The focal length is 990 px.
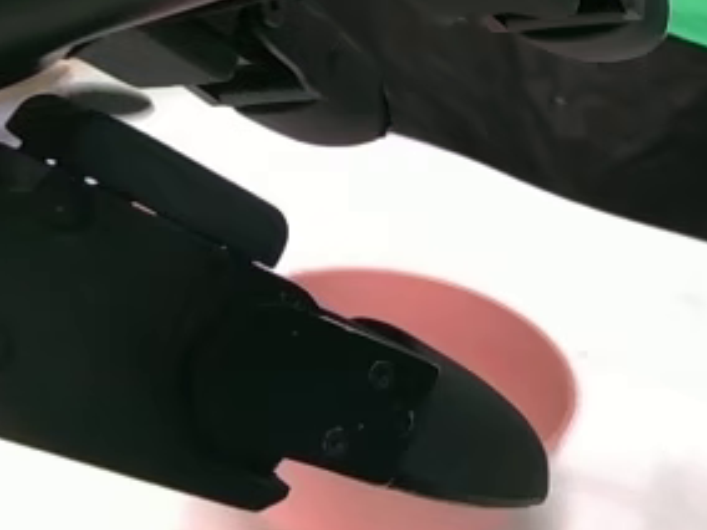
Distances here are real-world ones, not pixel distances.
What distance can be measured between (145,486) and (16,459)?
41 mm

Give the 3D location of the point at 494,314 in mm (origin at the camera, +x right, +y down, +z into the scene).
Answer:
(47, 16, 326)

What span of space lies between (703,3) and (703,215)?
0.184m

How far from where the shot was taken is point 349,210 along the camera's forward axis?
21.46 inches

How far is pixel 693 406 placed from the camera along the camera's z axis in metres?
0.422

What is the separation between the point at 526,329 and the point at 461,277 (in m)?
0.182

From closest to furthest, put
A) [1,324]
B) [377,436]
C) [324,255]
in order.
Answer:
[1,324] < [377,436] < [324,255]

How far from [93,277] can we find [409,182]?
50.1 cm

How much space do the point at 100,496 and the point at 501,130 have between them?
1.965ft

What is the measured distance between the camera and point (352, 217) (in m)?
0.539

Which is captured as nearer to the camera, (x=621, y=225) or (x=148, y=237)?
(x=148, y=237)

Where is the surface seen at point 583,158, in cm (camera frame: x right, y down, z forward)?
(20.1, -9.3, 84.3)

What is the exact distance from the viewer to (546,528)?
0.342 metres

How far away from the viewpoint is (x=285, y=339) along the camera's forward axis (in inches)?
4.35

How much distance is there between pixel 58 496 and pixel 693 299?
0.336m

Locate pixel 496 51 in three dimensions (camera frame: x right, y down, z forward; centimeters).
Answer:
(12.1, -18.1, 81.8)

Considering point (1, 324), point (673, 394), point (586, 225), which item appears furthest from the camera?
point (586, 225)

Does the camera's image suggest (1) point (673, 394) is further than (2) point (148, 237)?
Yes

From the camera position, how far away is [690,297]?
0.516 meters

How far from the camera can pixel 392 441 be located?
0.112 metres

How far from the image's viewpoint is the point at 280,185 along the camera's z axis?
1.834 ft

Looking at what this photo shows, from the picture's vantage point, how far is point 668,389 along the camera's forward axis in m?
0.432

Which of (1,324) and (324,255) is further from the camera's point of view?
(324,255)
